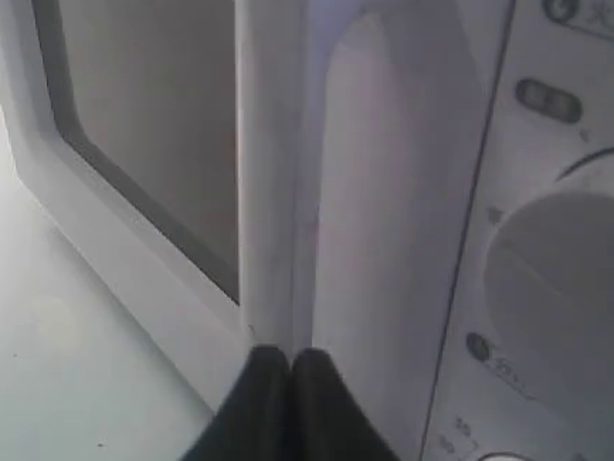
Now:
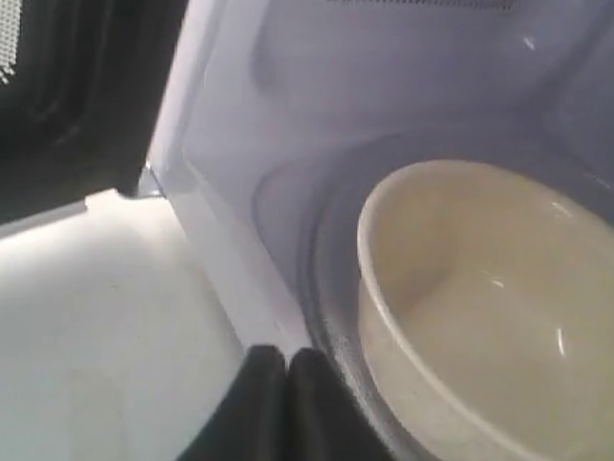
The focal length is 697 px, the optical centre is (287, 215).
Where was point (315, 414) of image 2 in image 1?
on the gripper
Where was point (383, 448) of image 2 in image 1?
on the gripper
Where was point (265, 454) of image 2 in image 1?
on the gripper
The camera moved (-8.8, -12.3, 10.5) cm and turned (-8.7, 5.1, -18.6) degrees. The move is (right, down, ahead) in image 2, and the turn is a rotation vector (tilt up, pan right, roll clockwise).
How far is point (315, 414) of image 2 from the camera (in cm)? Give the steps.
Same point in image 1: it moves with the camera, so can't triangulate
Depth by eye ≈ 9.2 cm
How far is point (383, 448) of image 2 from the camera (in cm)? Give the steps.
Same point in image 1: it moves with the camera, so can't triangulate
Depth by eye ≈ 8.6 cm
